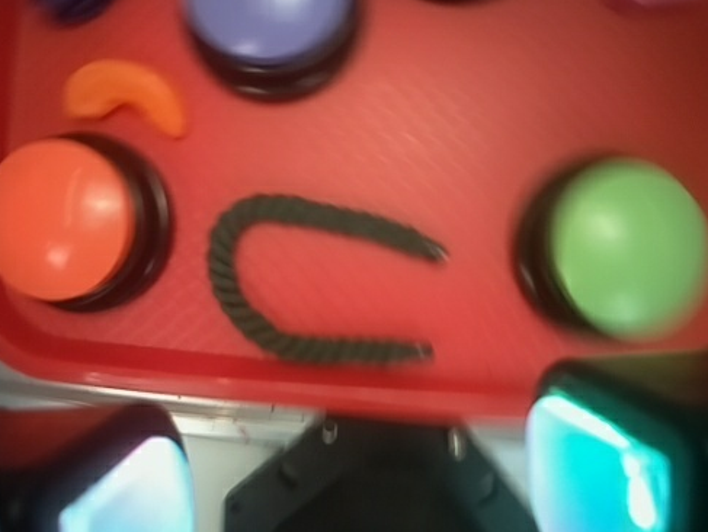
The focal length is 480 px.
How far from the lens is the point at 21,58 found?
223 mm

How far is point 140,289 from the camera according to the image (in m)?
0.227

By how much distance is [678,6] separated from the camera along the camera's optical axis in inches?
8.79

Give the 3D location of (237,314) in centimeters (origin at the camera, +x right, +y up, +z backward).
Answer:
(-5.4, -2.3, -22.3)

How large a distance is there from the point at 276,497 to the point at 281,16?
212 mm

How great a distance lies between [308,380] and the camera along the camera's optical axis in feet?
0.733

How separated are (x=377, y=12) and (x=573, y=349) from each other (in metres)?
0.188

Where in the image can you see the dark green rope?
(224, 271)

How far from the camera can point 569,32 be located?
22.4 cm

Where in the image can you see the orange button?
(58, 218)

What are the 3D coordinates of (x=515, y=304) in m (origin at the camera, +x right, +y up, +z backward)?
(0.078, -0.019, -0.230)

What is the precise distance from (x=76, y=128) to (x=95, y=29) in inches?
1.92

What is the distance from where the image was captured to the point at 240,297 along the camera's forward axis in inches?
8.84

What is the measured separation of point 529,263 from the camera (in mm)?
217

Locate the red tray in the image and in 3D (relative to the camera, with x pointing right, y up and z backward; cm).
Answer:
(502, 98), at (7.1, 8.0, -22.5)

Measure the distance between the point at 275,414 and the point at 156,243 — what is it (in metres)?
0.098

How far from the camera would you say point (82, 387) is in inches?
8.95
